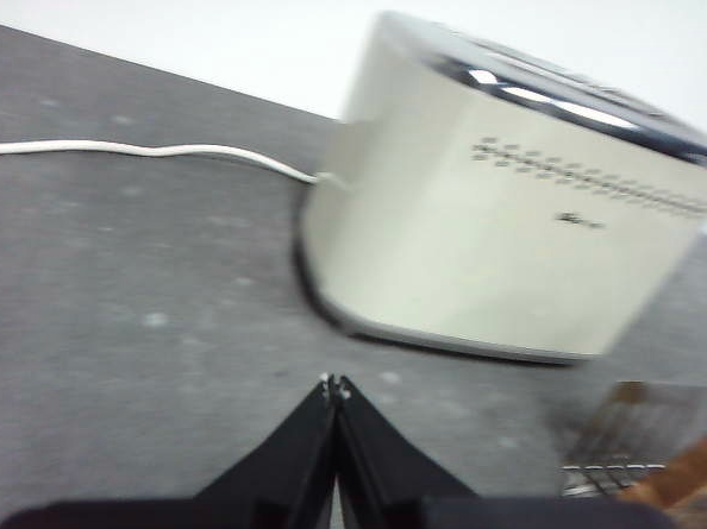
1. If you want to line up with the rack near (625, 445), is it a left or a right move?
right
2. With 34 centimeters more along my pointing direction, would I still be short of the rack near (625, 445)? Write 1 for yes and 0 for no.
0
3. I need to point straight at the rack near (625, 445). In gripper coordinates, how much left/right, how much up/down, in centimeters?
19.4 centimeters right, 15.6 centimeters down
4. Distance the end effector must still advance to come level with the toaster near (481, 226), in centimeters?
roughly 18.3 centimeters
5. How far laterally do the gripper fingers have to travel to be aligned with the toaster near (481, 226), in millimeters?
83 millimeters right
